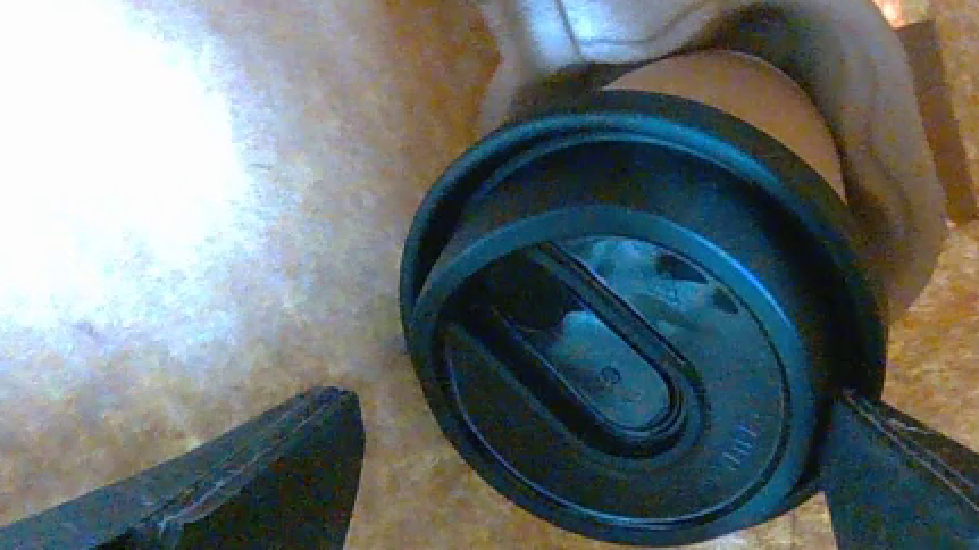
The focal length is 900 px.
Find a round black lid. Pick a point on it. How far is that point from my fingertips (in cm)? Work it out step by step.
Where the fingertips would meet: pixel (572, 377), depth ≈ 14.9 cm
Round black lid: pixel (637, 296), depth ≈ 13.4 cm
Forward = object depth − fingertip depth = 13.4 − 14.9 = -1.5 cm
Right of the fingertips ≈ 1.0 cm
Down from the fingertips ≈ -1.4 cm
Total distance = √(forward² + right² + down²) = √((-1.5)² + 1.0² + (-1.4)²) = 2.3 cm
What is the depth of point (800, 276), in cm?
13.2
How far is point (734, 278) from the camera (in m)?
0.12
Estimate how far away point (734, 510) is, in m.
0.14
